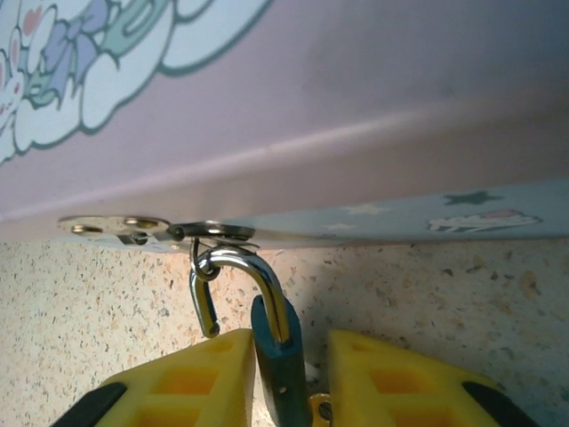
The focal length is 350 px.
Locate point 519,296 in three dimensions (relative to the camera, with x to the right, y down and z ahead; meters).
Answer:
(0.052, 0.018, 0.076)

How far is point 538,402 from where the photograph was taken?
71 mm

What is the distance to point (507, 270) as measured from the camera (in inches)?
3.08

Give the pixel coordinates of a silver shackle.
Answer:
(257,276)

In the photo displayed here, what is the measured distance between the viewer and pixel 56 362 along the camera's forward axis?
18.6cm

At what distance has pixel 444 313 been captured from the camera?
0.08 meters

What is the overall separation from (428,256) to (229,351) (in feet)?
0.18

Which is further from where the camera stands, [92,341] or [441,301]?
[92,341]

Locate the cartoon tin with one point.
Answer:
[356, 98]

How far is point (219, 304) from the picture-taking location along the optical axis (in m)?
0.13

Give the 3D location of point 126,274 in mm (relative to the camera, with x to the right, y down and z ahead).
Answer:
(-75, 27, 163)

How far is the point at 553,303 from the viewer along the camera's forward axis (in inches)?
2.86

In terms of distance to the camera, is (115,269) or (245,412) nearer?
(245,412)

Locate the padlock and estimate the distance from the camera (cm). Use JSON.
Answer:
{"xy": [280, 369], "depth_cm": 8.0}

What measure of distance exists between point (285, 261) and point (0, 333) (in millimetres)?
240

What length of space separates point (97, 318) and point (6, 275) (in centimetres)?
13.4

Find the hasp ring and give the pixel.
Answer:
(195, 252)

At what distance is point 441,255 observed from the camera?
8.7 centimetres

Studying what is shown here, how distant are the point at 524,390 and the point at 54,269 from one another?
0.23 meters

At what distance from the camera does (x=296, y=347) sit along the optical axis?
0.261ft

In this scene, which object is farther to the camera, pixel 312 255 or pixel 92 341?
pixel 92 341
